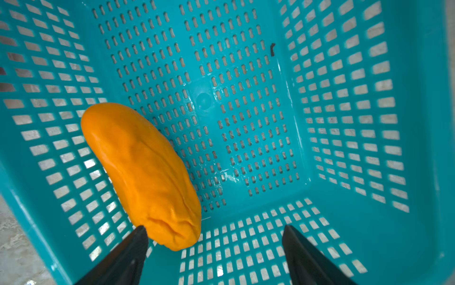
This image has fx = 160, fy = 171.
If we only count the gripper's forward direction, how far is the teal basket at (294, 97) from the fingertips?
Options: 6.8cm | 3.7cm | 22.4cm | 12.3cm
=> 12.3cm
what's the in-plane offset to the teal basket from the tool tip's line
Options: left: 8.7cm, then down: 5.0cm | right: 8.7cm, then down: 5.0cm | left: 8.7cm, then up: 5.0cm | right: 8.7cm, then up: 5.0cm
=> right: 8.7cm, then up: 5.0cm
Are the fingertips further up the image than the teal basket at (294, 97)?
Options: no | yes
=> no
